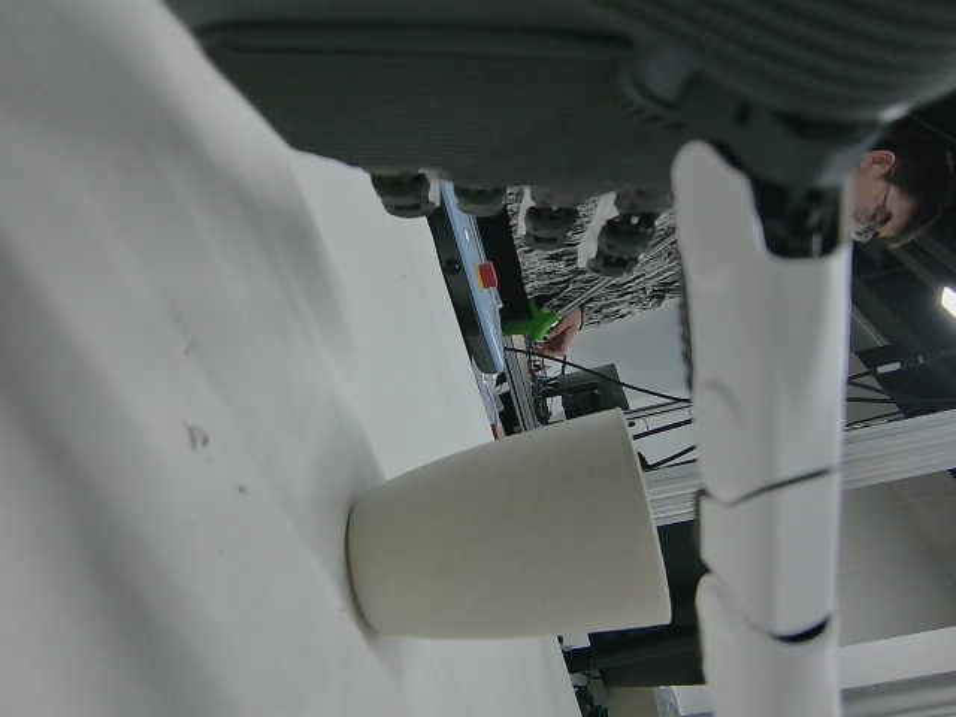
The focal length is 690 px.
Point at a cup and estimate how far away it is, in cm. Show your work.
Pixel: (508, 529)
Opposite edges: (349, 582), (651, 513)
Span in pixels = √((651 − 349)² + (582 − 513)²) = 310 px
Actual span ≈ 10.8 cm
Depth = focal length × actual span / span in pixels = 690 × 10.8 / 310 = 24.0 cm
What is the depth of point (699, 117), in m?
0.08
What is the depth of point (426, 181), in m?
0.16
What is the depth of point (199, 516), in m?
0.16
